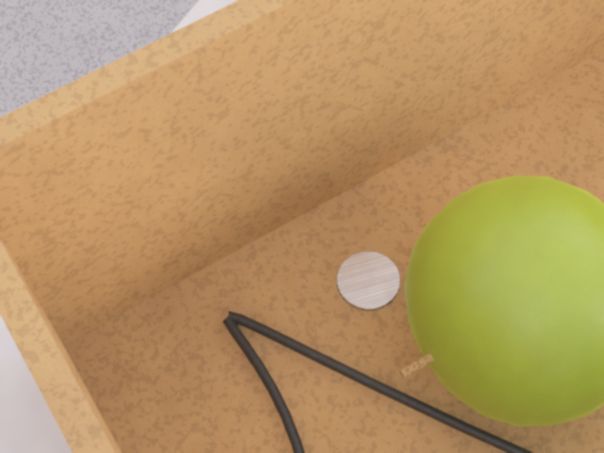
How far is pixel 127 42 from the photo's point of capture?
4.326 ft

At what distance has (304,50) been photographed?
31.3 cm

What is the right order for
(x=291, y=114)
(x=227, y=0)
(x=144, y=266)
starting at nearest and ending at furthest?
(x=291, y=114)
(x=144, y=266)
(x=227, y=0)

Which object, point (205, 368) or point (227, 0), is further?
point (227, 0)

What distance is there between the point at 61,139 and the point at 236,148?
0.212 feet

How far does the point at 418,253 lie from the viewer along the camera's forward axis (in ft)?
1.090

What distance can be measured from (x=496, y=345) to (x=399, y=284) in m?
0.077

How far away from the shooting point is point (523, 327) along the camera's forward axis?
0.304 metres

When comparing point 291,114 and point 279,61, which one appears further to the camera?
point 291,114

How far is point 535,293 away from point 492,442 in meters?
0.071

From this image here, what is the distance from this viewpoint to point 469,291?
31.0cm

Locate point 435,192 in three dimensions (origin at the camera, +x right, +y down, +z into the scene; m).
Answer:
(0.047, -0.012, 0.399)

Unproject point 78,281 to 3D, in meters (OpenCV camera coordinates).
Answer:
(-0.068, 0.017, 0.348)

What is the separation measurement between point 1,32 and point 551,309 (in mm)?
1136

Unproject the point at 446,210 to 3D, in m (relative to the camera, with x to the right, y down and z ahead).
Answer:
(0.042, -0.005, 0.333)

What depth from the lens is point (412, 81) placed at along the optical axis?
362 millimetres

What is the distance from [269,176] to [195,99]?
0.062m

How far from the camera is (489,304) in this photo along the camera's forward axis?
1.005 feet

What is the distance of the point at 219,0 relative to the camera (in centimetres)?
44.3

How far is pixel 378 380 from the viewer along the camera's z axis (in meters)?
0.368

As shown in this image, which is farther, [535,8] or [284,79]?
[535,8]

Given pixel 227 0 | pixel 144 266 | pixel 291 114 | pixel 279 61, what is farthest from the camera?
pixel 227 0

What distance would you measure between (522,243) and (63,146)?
12.3 centimetres
